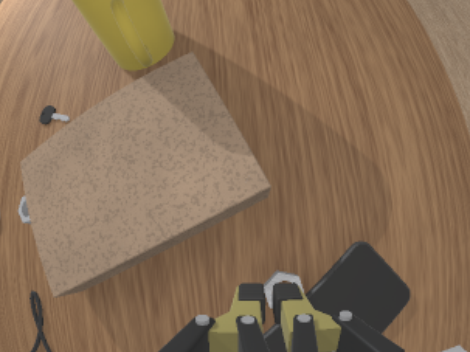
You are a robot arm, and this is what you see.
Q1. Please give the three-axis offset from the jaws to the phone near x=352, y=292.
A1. Right 6.8 cm, then down 3.1 cm, then forward 5.6 cm.

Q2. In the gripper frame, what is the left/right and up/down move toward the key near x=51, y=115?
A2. Left 21.7 cm, then up 11.9 cm.

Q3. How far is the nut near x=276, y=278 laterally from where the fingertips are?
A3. Right 1.1 cm.

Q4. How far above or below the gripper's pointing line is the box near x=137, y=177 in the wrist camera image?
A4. Up 5.2 cm.

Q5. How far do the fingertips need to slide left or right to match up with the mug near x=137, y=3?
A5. Left 9.4 cm.

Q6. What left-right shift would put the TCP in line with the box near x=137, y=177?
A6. Left 8.1 cm.

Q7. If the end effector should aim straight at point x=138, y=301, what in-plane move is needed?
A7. Left 9.5 cm, then down 4.5 cm.

